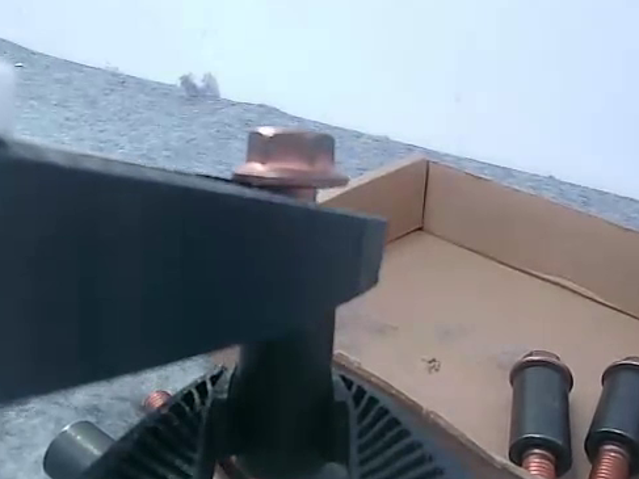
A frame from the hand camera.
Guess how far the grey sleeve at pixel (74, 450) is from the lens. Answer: 16.6 centimetres
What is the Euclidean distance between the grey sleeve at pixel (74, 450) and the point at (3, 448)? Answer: 3.1 centimetres
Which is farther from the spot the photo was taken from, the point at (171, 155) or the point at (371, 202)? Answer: The point at (171, 155)
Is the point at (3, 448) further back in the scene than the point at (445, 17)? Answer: No
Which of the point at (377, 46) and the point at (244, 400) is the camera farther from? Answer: The point at (377, 46)
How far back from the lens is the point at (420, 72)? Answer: 42.3 centimetres
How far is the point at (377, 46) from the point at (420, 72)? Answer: 3.7 centimetres
